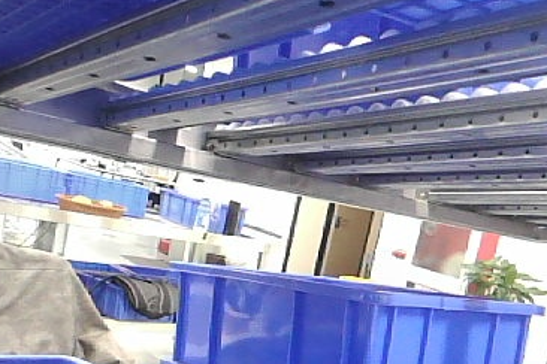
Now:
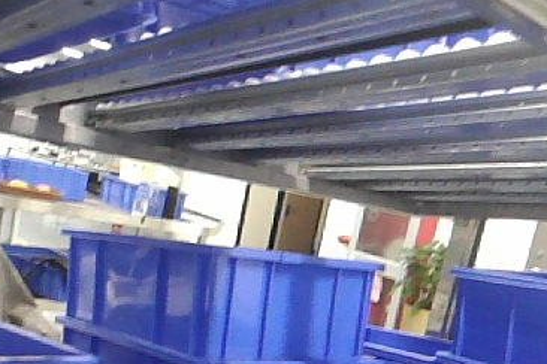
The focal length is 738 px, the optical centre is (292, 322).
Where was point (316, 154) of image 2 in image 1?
[453, 179]
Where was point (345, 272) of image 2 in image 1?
[503, 317]
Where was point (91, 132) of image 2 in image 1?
[210, 156]
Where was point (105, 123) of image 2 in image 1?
[227, 146]
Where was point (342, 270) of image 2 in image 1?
[501, 315]
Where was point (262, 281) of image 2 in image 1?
[419, 331]
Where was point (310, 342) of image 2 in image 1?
out of view
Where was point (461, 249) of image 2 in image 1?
out of view
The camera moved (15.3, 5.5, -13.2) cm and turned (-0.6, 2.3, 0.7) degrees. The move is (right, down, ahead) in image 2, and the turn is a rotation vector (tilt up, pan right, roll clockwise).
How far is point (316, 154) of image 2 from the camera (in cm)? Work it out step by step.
In image 1: (453, 179)
Lens distortion: small
Without the rotation = (453, 179) rotated by (0.6, -2.3, -0.7) degrees = (421, 170)
Parallax in x = 421 − 316 = 105 px
Pixels from centre = 421 − 292 = 129 px
Depth = (focal length × move right − pixels from centre × move ahead) ÷ parallax = (738 × 15.3 − 129 × (-13.2)) ÷ 105 = (11291.4 − (-1702.8)) ÷ 105 = 12994.2 ÷ 105 = 123.8 cm
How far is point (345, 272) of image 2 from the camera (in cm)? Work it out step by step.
In image 1: (503, 317)
Lens distortion: small
Without the rotation = (503, 317) rotated by (0.6, -2.3, -0.7) degrees = (471, 307)
Parallax in x = 471 − 345 = 126 px
Pixels from centre = 471 − 292 = 179 px
Depth = (focal length × move right − pixels from centre × move ahead) ÷ parallax = (738 × 15.3 − 179 × (-13.2)) ÷ 126 = (11291.4 − (-2362.8)) ÷ 126 = 13654.2 ÷ 126 = 108.4 cm
